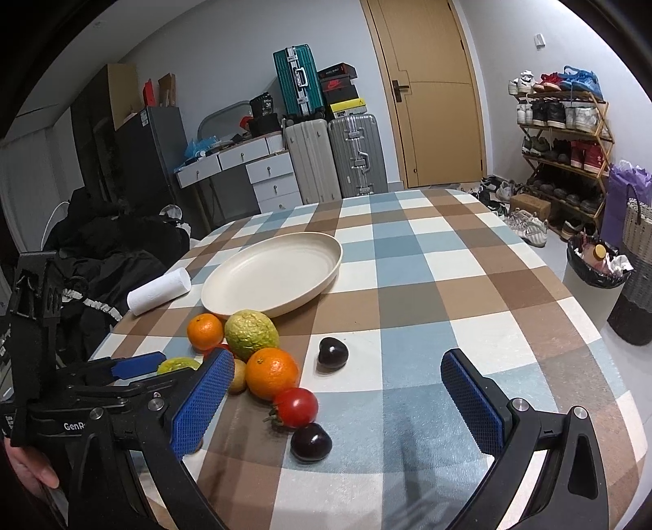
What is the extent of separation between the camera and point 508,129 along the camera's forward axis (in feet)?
4.881

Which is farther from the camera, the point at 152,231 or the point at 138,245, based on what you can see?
the point at 152,231

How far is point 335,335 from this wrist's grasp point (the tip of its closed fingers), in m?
0.099

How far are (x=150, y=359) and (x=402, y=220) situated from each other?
0.423 meters

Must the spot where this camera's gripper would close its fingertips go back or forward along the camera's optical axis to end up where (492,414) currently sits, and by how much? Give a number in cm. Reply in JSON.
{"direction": "back", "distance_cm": 6.8}

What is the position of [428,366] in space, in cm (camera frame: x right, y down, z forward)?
(7.0, 6.5, 17.7)

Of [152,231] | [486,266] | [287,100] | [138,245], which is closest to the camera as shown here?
[486,266]

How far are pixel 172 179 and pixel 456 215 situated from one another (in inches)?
86.08

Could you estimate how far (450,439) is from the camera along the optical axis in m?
0.124

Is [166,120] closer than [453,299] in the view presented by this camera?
No

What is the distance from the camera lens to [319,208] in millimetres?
595

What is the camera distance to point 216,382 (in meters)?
0.089

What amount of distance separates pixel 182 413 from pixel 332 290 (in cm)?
23.5

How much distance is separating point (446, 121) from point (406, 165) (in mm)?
604

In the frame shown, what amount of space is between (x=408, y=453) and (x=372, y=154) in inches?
70.42

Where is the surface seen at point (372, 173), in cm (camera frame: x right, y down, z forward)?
(24.9, -78.4, 166.4)

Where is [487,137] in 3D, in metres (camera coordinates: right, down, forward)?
(1.471, -1.418, 1.818)

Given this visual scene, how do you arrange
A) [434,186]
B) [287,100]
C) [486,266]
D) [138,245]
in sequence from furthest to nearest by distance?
[434,186], [287,100], [138,245], [486,266]

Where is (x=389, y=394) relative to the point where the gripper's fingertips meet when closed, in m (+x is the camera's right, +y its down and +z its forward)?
(0.037, 0.044, 0.037)

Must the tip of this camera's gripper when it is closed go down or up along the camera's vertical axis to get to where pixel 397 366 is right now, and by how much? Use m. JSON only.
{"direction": "down", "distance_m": 0.029}

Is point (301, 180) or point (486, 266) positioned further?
point (301, 180)

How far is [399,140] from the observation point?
1950 millimetres

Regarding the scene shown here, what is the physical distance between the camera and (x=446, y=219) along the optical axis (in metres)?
0.396

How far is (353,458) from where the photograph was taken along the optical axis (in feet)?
0.424

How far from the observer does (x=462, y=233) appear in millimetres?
344

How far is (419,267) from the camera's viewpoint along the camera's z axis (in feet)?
0.958

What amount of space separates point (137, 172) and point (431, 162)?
8.909ft
